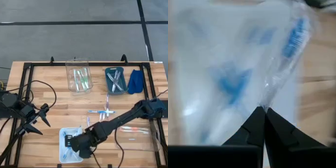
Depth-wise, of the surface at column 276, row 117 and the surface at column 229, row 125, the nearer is the surface at column 276, row 117.
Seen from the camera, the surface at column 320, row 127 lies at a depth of 38.8 centimeters.
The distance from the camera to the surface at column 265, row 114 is 9.2 centimeters.
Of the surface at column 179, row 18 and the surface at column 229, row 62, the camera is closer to the surface at column 179, row 18.
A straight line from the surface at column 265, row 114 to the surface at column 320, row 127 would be 34.7 centimeters long.
